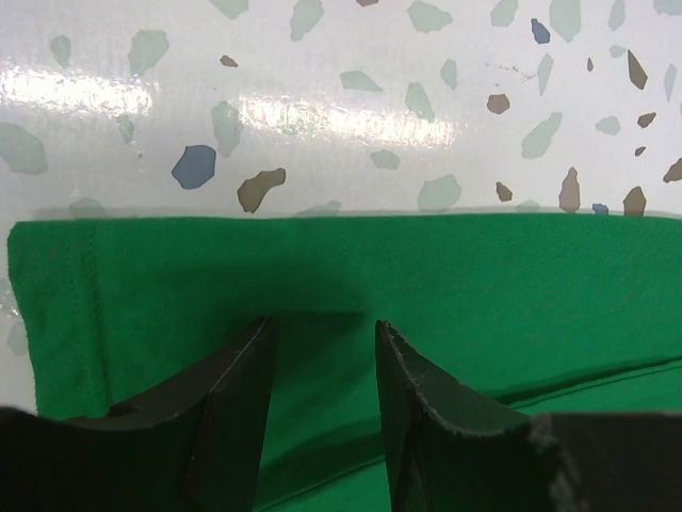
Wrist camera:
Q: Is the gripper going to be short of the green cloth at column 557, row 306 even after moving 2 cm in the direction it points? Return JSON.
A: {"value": true}
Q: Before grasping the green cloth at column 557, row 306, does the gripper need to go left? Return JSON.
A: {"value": false}
